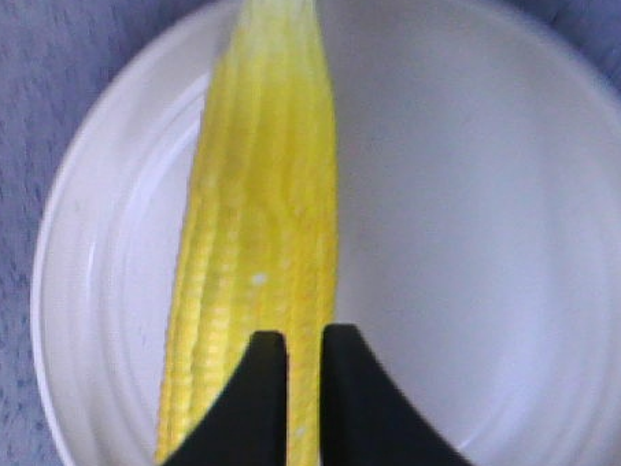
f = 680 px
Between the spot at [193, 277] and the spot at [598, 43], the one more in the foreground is the spot at [193, 277].
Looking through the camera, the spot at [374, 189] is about 8.4 inches away.
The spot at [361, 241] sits 8.2 inches from the camera.
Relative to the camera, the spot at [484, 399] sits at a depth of 8.2 inches.
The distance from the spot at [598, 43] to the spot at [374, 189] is 3.6 inches.
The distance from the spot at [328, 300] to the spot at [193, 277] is 1.5 inches.
